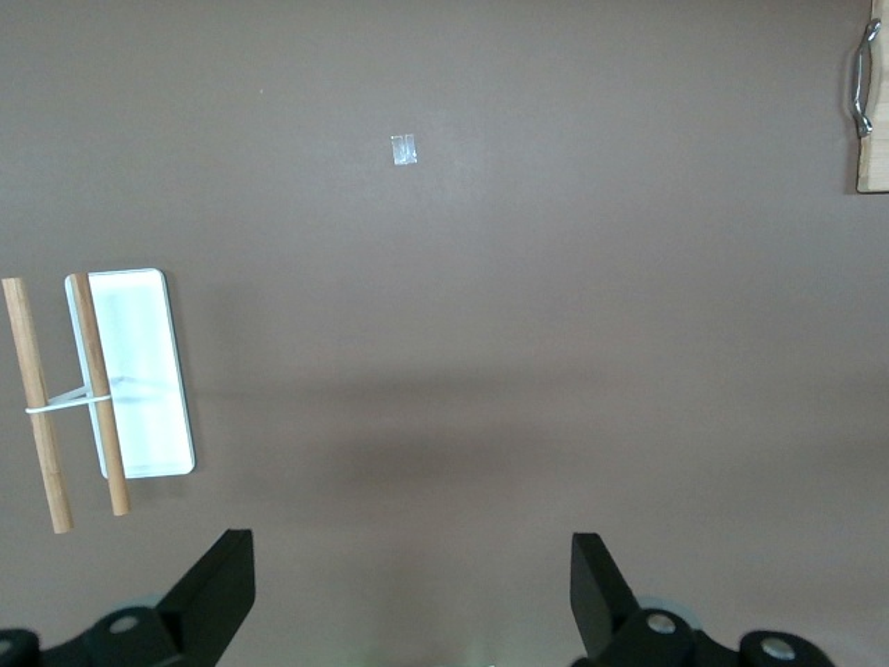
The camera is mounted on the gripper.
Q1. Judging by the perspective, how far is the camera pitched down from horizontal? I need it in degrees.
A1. 81

